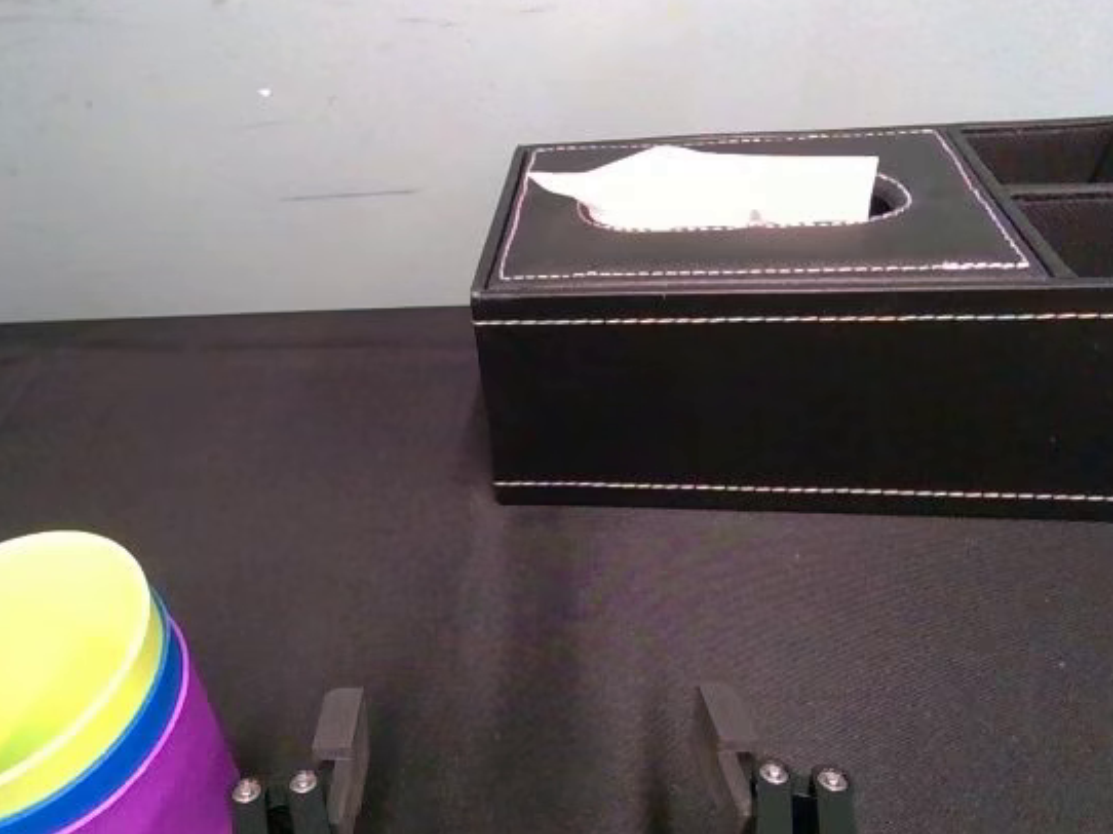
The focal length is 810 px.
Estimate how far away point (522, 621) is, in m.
0.28
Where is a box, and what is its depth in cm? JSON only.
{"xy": [918, 358], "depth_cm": 24.9}
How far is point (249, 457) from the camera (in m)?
0.36
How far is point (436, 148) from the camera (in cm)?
64.8
